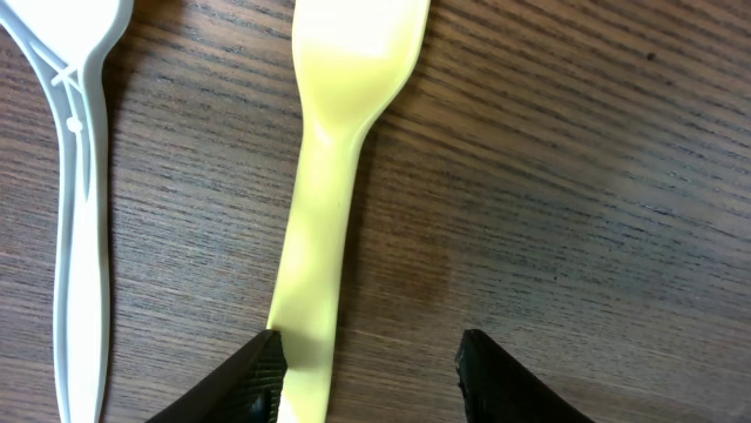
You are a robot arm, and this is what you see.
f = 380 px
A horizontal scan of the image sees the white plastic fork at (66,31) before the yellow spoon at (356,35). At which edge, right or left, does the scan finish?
right
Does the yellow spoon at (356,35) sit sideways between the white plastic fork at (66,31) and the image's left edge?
no
